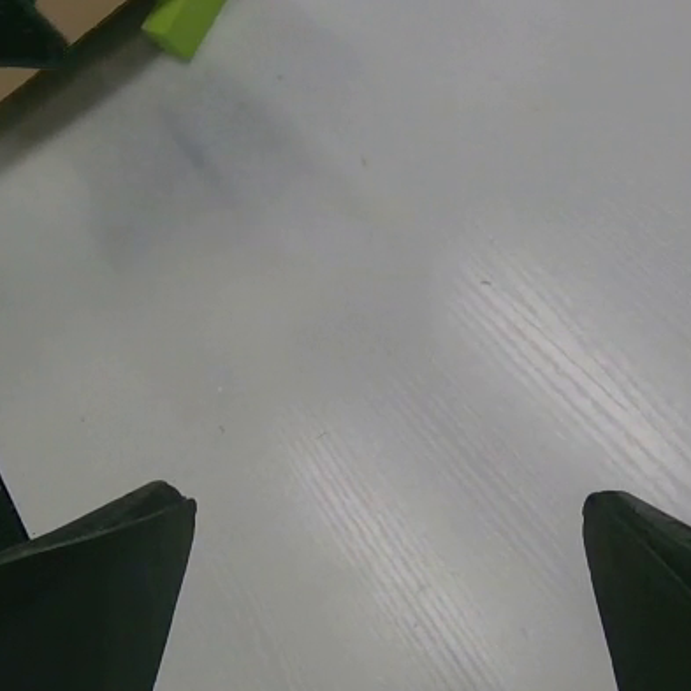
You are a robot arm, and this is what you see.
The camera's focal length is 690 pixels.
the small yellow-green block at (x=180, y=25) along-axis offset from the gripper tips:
40 cm
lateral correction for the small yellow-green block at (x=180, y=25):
left
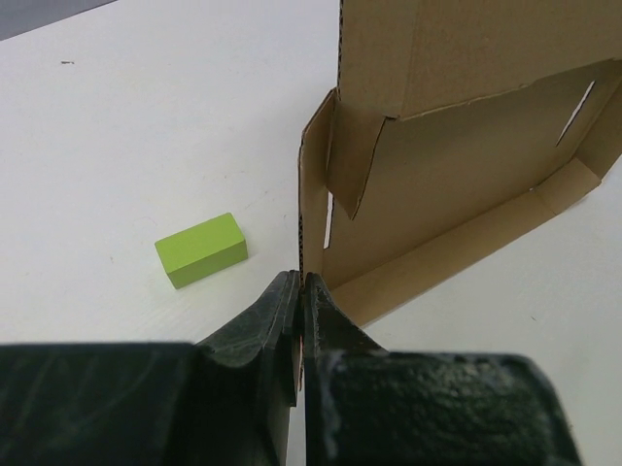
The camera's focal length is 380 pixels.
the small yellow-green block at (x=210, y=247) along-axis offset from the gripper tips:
6 cm
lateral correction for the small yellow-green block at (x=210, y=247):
left
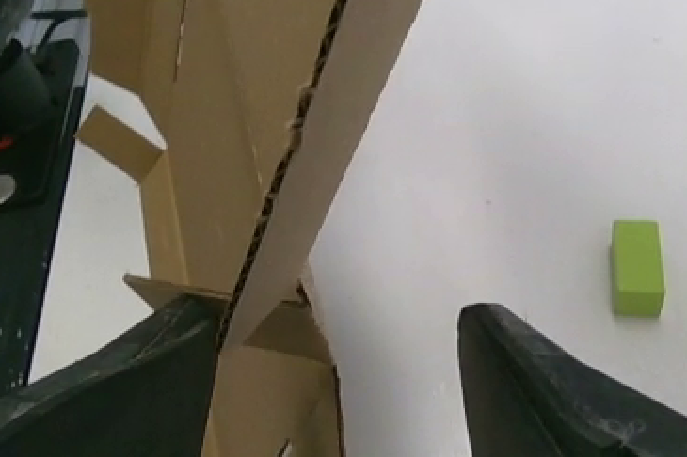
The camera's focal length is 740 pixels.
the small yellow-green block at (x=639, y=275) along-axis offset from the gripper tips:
15 cm
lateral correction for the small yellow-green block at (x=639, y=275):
right
